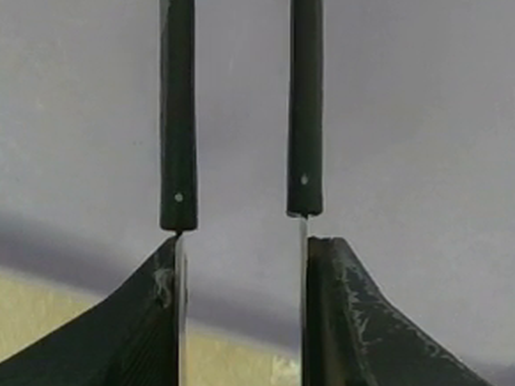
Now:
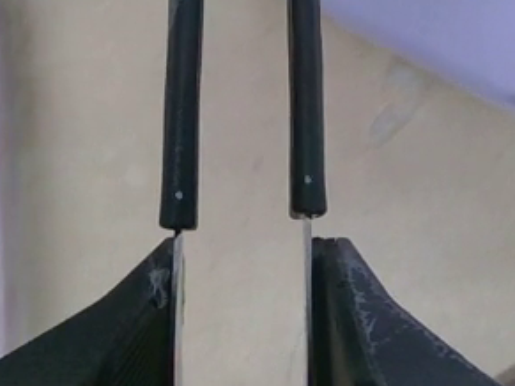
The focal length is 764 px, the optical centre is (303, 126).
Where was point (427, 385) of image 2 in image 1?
on the gripper
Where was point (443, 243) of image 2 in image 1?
out of view
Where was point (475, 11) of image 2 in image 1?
[432, 242]
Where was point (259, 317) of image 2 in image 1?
out of view
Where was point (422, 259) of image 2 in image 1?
out of view
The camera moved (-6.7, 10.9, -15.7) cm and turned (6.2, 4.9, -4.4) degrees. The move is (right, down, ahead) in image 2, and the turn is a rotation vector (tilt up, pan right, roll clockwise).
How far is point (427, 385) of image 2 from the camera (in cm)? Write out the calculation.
In image 1: it moves with the camera, so can't triangulate
Estimated depth ≈ 8.2 cm
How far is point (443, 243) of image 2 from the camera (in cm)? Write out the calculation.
In image 1: out of view, so can't triangulate
Estimated depth ≈ 36.6 cm
